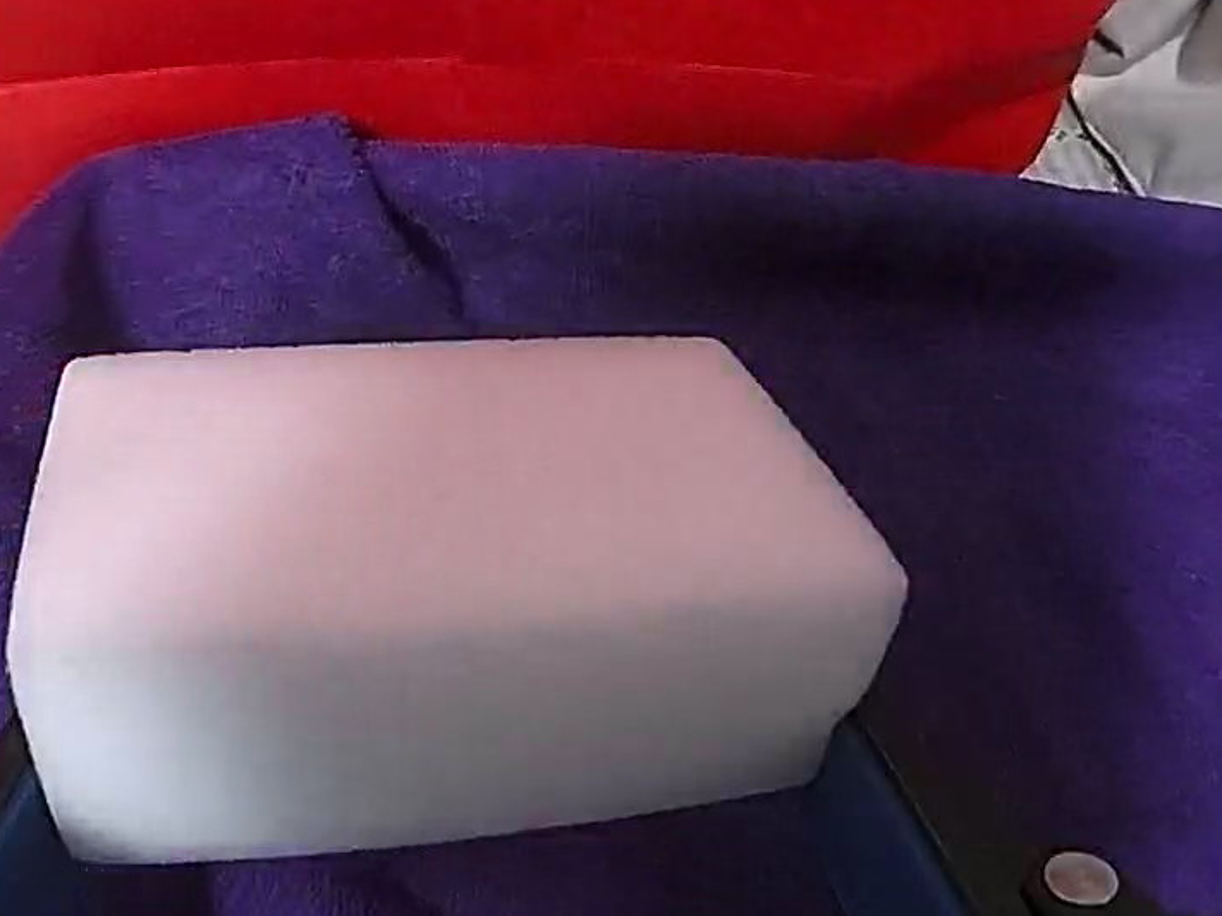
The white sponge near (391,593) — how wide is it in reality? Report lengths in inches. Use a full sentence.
Side to side, the width of the white sponge near (391,593) is about 1.9 in.
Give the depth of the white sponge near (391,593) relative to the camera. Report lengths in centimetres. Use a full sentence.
Relative to the camera, the white sponge near (391,593) sits at a depth of 8.3 cm.
